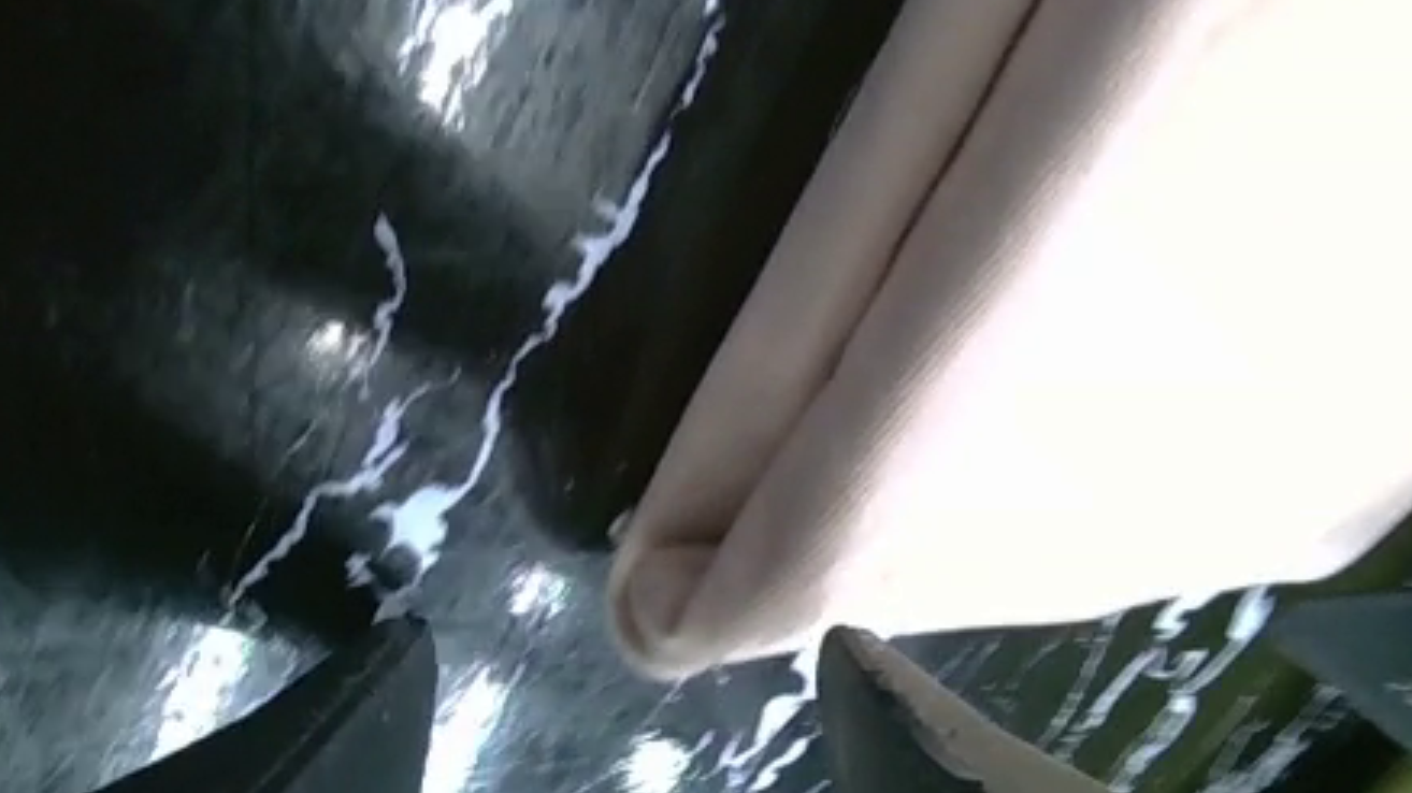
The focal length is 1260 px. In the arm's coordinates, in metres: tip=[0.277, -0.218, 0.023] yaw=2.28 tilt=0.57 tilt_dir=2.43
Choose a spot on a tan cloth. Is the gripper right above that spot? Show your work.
Tan cloth: pixel (1242, 159)
Going straight down, the gripper lands at: (600, 637)
Error right in the picture ≈ 0.079 m
Error up in the picture ≈ 0.046 m
Picture right, in the arm's axes = (cos(yaw), sin(yaw)) = (cos(2.28), sin(2.28)) = (-0.651, 0.759)
Picture up, in the arm's axes = (-sin(yaw), cos(yaw)) = (-0.759, -0.651)
Move = error right × picture right + error up × picture up = 0.079 × (-0.651, 0.759) + 0.046 × (-0.759, -0.651) = (-0.086, 0.030) m
New position = tip + move = (0.277, -0.218) + (-0.086, 0.030) = (0.191, -0.188) m
Distance to move = √((-0.086)² + 0.030²) = 0.091 m
Lined up (within 0.02 m)? 0.091 ≥ 0.02, so no
